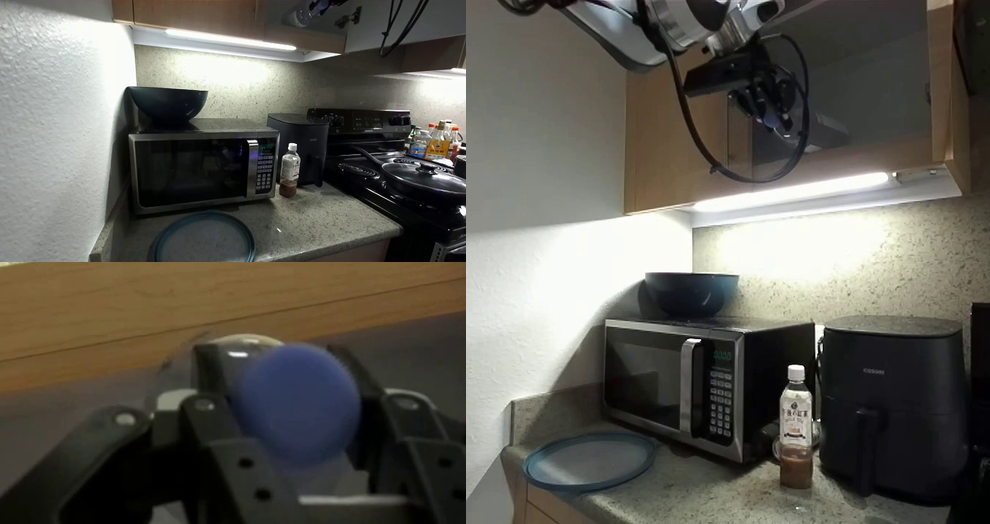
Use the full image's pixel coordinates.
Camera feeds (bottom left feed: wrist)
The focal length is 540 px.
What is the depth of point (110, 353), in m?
0.277
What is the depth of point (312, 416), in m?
0.134
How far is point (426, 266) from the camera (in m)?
0.278
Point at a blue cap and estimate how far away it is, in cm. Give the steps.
Location: (297, 403)
Endpoints: (252, 362), (350, 443)
Span in pixels = sqrt((350 - 252)^2 + (443 - 362)^2) = 127 px
Actual span: about 3.1 cm
Distance = focal length * actual span / span in pixels = 540 * 3.1 / 127 = 13.2 cm
